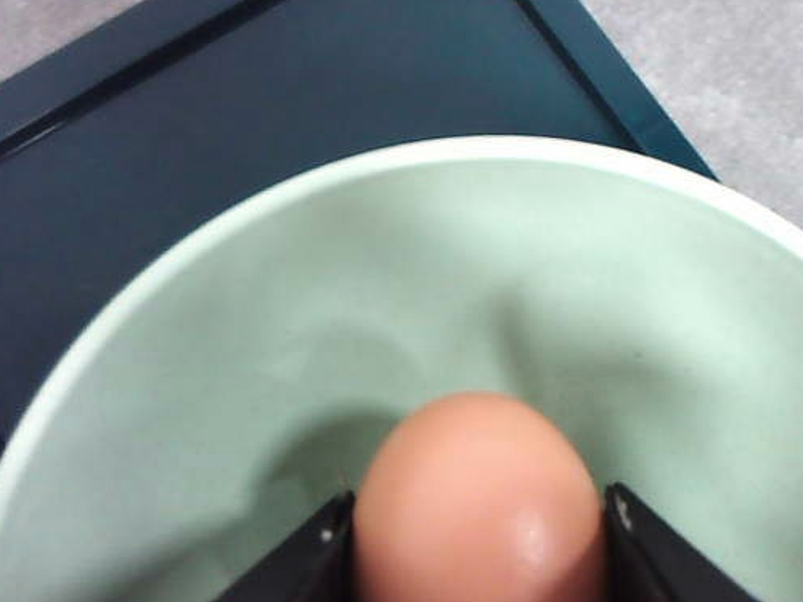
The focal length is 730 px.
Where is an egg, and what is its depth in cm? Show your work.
Pixel: (482, 556)
Edges: (354, 557), (606, 557)
Size in the image = 606 - 354 = 252 px
True size ~ 3.7 cm
Distance from the camera = focal length * true size / size in the image = 730 * 3.7 / 252 = 10.7 cm
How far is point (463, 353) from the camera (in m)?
0.138
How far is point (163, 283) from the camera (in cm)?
9.7
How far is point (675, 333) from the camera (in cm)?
12.2
